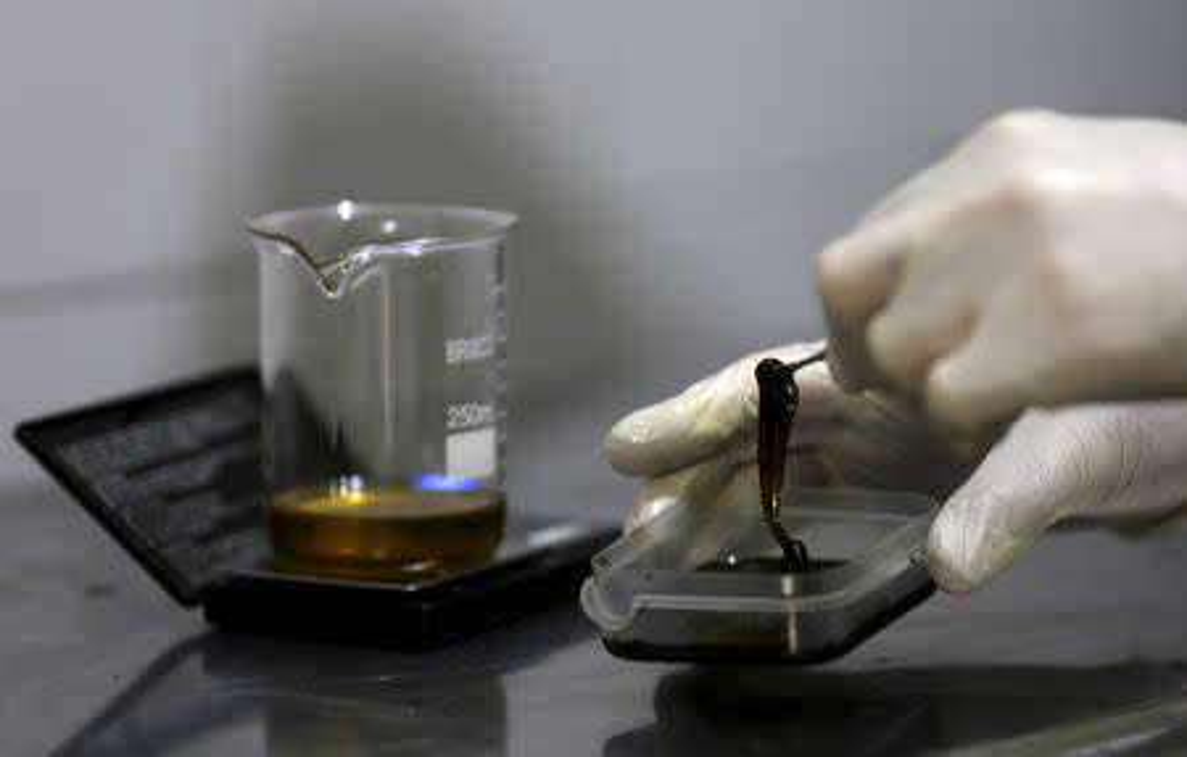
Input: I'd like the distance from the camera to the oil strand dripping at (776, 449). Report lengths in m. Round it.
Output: roughly 0.86 m
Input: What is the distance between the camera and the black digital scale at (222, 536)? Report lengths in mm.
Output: roughly 925 mm
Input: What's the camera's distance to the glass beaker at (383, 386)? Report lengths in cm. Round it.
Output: roughly 87 cm
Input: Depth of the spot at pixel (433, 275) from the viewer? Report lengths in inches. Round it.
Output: roughly 35 in
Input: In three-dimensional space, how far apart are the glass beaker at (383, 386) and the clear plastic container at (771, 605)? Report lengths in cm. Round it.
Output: roughly 14 cm
